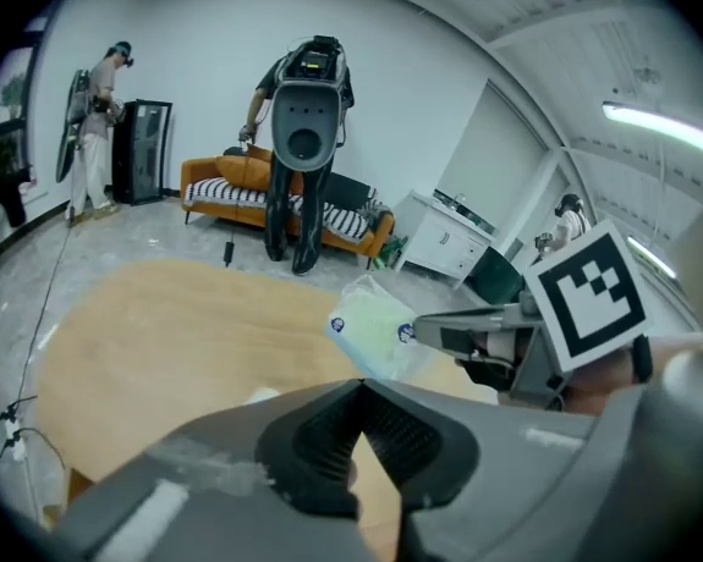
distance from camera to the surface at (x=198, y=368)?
Approx. 8.9 inches
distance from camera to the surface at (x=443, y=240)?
Approx. 66.4 inches
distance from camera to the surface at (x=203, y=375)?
Approx. 8.7 inches
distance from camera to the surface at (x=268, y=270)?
Approx. 45.7 inches
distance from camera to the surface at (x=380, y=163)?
Approx. 64.9 inches
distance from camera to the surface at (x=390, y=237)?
Approx. 79.3 inches
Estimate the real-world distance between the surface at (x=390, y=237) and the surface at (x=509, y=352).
Approx. 79.1 inches
